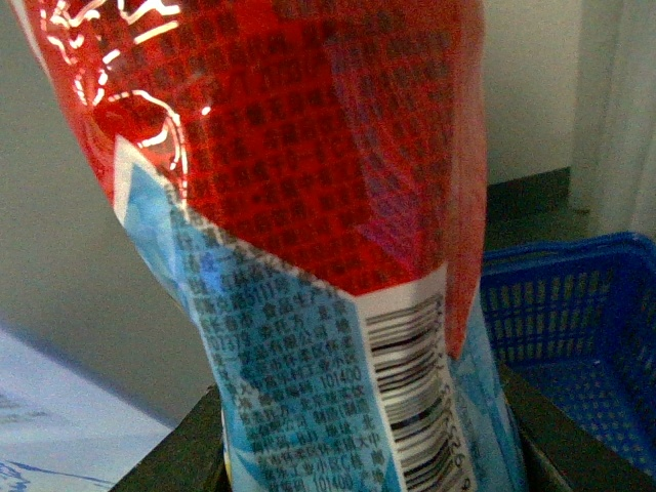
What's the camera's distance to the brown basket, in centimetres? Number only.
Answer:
not in view
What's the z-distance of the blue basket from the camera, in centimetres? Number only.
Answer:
57.4
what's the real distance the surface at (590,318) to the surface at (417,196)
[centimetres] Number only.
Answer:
61.0
